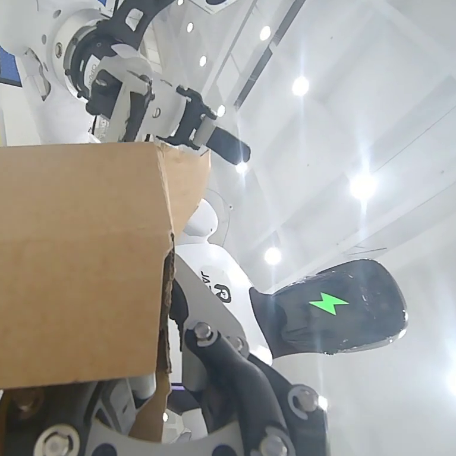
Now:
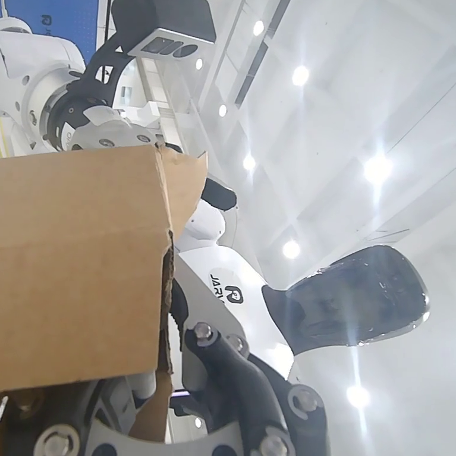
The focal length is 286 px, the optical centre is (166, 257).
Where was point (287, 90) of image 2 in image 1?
[286, 98]
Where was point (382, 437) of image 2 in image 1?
[341, 444]
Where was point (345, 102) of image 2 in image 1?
[340, 118]
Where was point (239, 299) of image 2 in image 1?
[227, 298]
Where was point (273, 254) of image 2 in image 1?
[255, 258]
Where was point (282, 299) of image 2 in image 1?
[266, 303]
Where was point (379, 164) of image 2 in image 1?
[364, 182]
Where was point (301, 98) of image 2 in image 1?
[300, 108]
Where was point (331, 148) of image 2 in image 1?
[322, 161]
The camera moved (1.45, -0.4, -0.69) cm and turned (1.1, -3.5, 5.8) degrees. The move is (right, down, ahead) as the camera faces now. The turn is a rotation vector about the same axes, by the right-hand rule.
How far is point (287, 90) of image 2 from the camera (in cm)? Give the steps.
Same point in image 1: (286, 98)
Lens distortion: too large to triangulate
Depth by eye ≈ 461.3 cm
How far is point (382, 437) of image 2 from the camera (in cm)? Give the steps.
Same point in image 1: (341, 444)
Lens distortion: too large to triangulate
Depth by eye ≈ 323.4 cm
